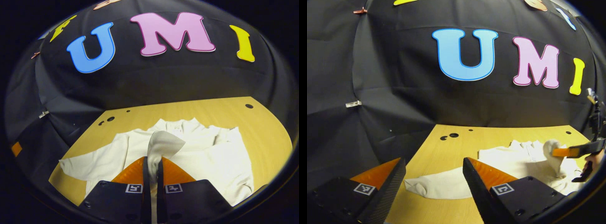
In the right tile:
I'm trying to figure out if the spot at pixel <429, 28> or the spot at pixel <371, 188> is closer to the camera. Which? The spot at pixel <371, 188>
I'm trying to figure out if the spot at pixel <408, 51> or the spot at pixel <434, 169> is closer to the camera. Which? The spot at pixel <434, 169>
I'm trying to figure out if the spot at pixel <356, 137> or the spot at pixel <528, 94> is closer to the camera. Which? The spot at pixel <356, 137>
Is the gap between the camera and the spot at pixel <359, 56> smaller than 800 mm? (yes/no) Yes
